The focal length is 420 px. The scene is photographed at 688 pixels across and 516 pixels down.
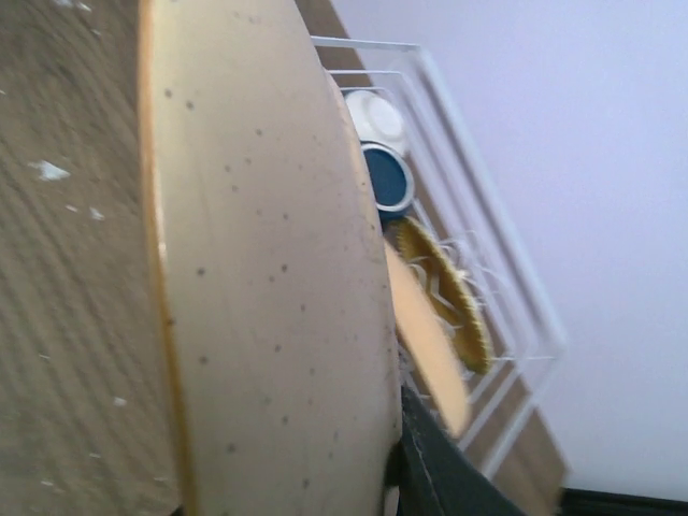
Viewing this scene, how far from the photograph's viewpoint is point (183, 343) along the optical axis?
0.158ft

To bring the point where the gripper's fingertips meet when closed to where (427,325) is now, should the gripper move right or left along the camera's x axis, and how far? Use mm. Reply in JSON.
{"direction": "right", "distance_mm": 57}

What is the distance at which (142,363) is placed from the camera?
1.019 feet

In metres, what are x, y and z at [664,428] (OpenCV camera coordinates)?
(0.403, 0.213, 0.518)

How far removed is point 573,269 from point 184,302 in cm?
56.2

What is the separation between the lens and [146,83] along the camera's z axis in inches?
2.06

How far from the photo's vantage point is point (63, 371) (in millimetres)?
279

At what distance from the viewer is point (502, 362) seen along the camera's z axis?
600 millimetres

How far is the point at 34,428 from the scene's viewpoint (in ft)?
0.85

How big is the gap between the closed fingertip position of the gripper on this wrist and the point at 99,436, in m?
0.26

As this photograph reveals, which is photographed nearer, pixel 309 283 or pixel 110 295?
pixel 309 283

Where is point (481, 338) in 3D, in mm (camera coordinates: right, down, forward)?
(118, 68, 354)

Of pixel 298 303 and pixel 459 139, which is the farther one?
pixel 459 139

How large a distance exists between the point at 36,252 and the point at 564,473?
0.72 meters

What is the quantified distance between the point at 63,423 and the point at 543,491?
1.952 feet

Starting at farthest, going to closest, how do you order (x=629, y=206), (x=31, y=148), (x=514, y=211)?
1. (x=514, y=211)
2. (x=629, y=206)
3. (x=31, y=148)

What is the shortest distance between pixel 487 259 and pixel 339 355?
560 millimetres

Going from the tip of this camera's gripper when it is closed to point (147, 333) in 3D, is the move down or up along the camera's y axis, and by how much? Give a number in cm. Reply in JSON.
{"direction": "down", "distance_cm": 2.4}

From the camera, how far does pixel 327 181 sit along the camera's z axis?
8.0 centimetres

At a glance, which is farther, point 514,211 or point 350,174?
point 514,211

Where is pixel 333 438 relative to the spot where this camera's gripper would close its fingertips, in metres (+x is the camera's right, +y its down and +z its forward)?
(-0.003, -0.006, -0.029)

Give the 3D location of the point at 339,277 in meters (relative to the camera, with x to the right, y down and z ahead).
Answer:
(-0.001, 0.004, 0.077)

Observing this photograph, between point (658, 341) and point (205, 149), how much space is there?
1.932 feet

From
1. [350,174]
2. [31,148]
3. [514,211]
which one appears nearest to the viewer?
[350,174]

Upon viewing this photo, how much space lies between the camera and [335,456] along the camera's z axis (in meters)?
0.07

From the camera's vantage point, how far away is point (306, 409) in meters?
0.06

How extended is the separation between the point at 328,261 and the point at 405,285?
22.1cm
